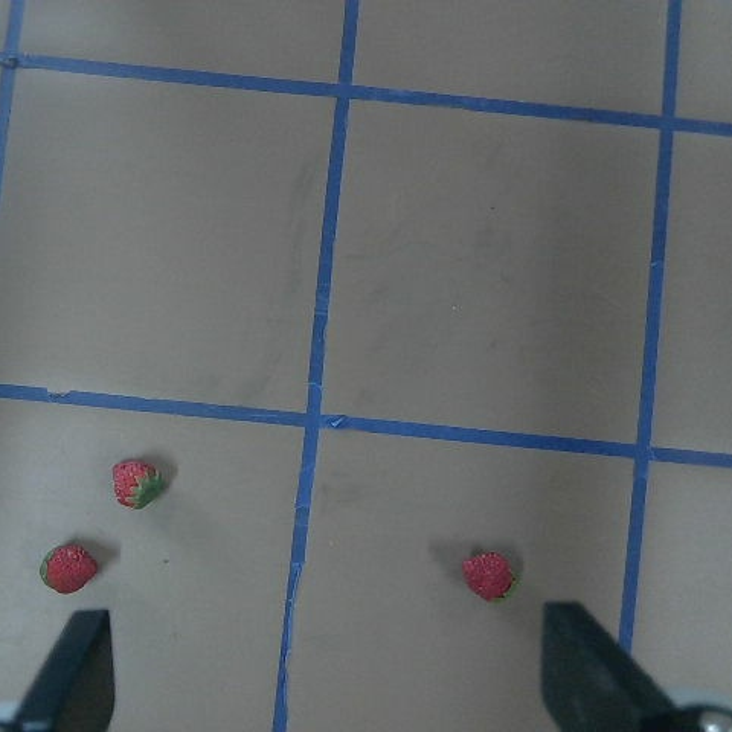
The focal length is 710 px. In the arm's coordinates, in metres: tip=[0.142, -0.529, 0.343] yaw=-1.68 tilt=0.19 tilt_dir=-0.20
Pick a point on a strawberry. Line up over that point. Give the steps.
Strawberry: pixel (69, 568)
Spot straight below the gripper: (285, 493)
Offset right in the image ≈ -0.147 m
Offset up in the image ≈ -0.044 m
Image right, in the arm's axes = (cos(yaw), sin(yaw)) = (cos(-1.68), sin(-1.68)) = (-0.109, -0.994)
Image up, in the arm's axes = (-sin(yaw), cos(yaw)) = (0.994, -0.109)
Move = offset right · image right + offset up · image up = -0.147 · (-0.109, -0.994) + (-0.044) · (0.994, -0.109) = (-0.028, 0.151) m
New position = tip + move = (0.142, -0.529) + (-0.028, 0.151) = (0.114, -0.378) m
Length of the move = √((-0.028)² + 0.151²) = 0.154 m
Lined up before the move (within 0.02 m)? 0.154 ≥ 0.02, so no
